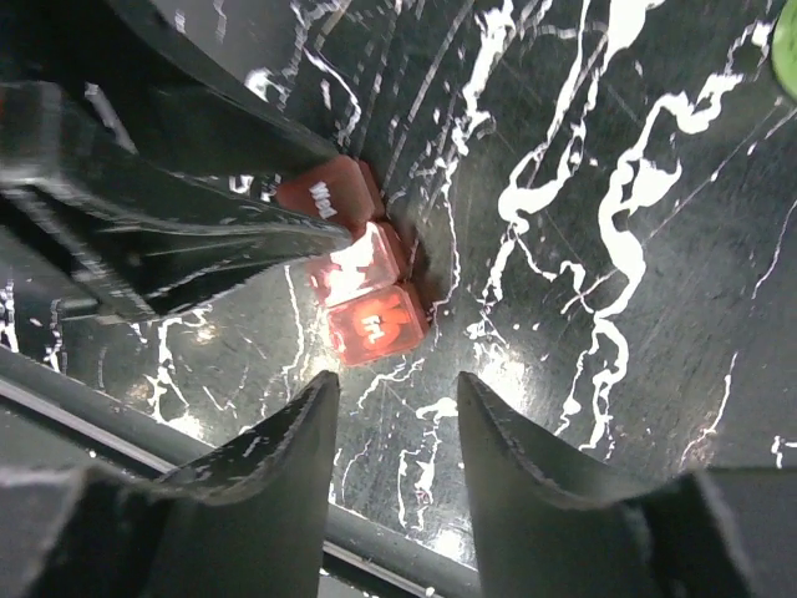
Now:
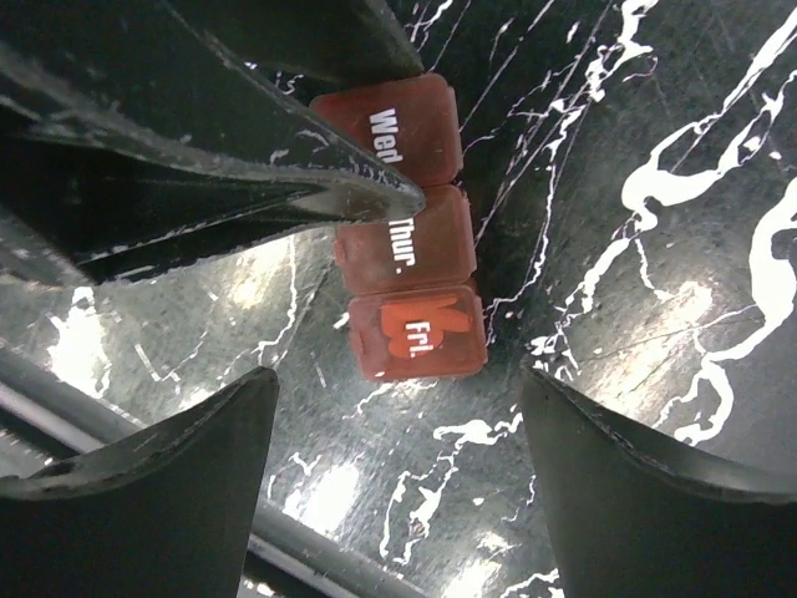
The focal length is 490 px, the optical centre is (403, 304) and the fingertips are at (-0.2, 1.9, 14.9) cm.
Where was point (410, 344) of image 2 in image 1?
[368, 333]
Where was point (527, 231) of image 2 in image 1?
[442, 250]
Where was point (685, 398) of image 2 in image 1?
[591, 350]
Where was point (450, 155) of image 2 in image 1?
[364, 204]
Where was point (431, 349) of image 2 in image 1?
[383, 335]
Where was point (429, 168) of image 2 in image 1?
[353, 215]
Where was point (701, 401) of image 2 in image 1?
[604, 351]
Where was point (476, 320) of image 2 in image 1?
[411, 311]
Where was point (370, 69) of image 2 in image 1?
[304, 162]
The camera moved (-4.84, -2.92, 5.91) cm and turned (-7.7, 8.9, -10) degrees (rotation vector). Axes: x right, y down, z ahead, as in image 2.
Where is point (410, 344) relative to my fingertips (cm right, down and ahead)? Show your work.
Same point in image 1: (368, 333)
Lens distortion: small
With the camera's turn undone = (368, 333) rotated by (7.7, -8.9, 10) degrees = (291, 254)
Disparity in x = 291 − 410 = -119 px
Pixels from centre = 291 − 403 = -112 px
Depth = (focal length × move right − pixels from centre × move ahead) / disparity = (490 × (-4.84) − (-112) × 5.91) / (-119) = (-2371.6 − (-661.92)) / (-119) = -1709.68 / (-119) = 14.4 cm
Right of the camera = (x − centre x) × depth / focal length = (410 − 403) × 14.4 / 490 = 0.2 cm
Down from the camera = (y − centre y) × depth / focal length = (344 − 304) × 14.4 / 490 = 1.2 cm
Offset = (right, down, depth) − fingertips = (0.2, 1.2, 14.4) − (-0.2, 1.9, 14.9) = (0.4, -0.7, -0.5) cm
Between the fingers? yes
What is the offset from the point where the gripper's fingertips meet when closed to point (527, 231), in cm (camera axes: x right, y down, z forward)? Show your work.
Same point in image 1: (442, 250)
Lens distortion: small
With the camera's turn undone = (442, 250) rotated by (7.7, -8.9, 10) degrees = (381, 183)
Disparity in x = 381 − 527 = -146 px
Pixels from centre = 381 − 403 = -22 px
Depth = (focal length × move right − pixels from centre × move ahead) / disparity = (490 × (-4.84) − (-22) × 5.91) / (-146) = (-2371.6 − (-130.02)) / (-146) = -2241.58 / (-146) = 15.4 cm
Right of the camera = (x − centre x) × depth / focal length = (527 − 403) × 15.4 / 490 = 3.9 cm
Down from the camera = (y − centre y) × depth / focal length = (231 − 304) × 15.4 / 490 = -2.3 cm
Offset = (right, down, depth) − fingertips = (3.9, -2.3, 15.4) − (-0.2, 1.9, 14.9) = (4.1, -4.2, 0.5) cm
Between the fingers? no
